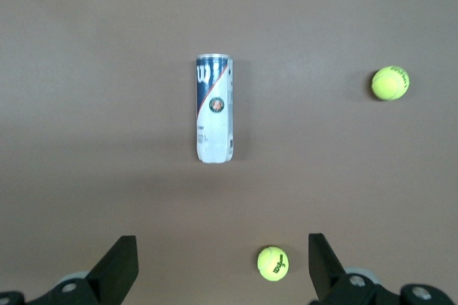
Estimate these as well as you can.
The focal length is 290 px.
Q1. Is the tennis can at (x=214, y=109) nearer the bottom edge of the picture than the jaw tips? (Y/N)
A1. N

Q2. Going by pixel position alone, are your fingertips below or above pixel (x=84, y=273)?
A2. above

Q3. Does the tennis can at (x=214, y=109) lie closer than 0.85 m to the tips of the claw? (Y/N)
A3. Y

